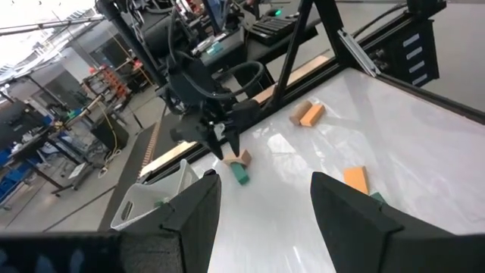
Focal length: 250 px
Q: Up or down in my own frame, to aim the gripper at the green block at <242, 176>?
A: down
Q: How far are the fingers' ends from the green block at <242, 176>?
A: approx. 430 millimetres
